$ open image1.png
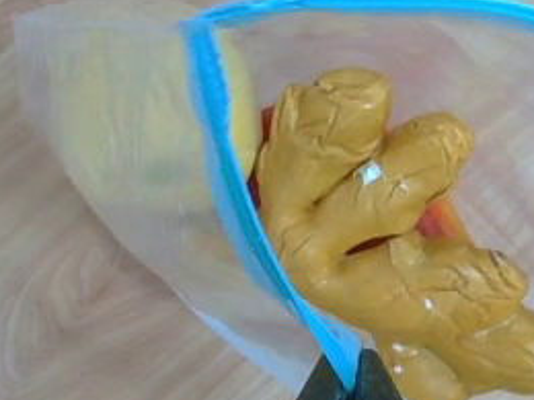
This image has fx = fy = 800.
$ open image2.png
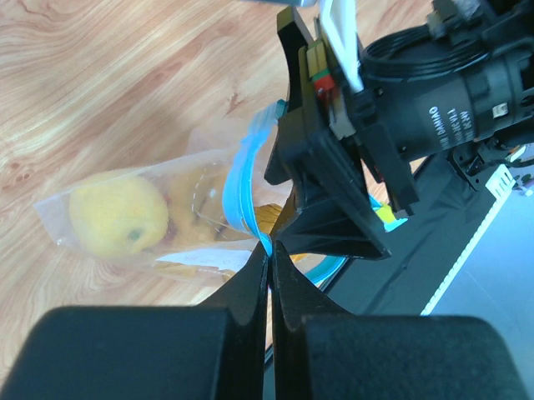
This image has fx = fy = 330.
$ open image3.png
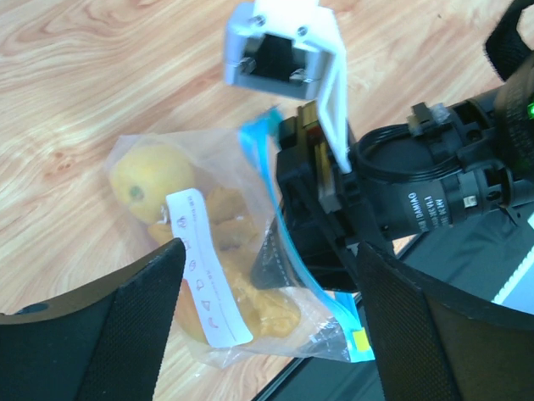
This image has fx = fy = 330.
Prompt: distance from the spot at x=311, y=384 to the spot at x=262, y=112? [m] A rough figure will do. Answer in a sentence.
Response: I'd say 0.27 m.

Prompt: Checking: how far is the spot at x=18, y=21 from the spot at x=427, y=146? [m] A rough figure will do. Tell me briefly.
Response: Straight line: 0.34 m.

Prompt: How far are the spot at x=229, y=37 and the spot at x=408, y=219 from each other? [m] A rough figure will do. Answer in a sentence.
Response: It's about 0.11 m.

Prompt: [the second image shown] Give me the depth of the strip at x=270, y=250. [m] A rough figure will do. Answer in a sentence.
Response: The strip at x=270, y=250 sits about 0.13 m away.

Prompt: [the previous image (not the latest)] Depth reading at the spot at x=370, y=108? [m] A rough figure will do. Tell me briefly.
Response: About 0.12 m.

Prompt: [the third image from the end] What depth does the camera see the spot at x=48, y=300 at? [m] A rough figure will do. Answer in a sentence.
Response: Its depth is about 0.29 m.

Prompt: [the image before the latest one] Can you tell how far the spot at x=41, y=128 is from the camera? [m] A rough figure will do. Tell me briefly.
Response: Around 0.27 m.

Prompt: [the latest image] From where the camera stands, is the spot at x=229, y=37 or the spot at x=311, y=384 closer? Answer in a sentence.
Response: The spot at x=229, y=37 is in front.

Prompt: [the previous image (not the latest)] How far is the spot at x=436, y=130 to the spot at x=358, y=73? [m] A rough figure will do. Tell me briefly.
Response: About 0.04 m.

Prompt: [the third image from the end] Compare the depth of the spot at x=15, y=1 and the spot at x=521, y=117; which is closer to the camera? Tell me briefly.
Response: Closer: the spot at x=15, y=1

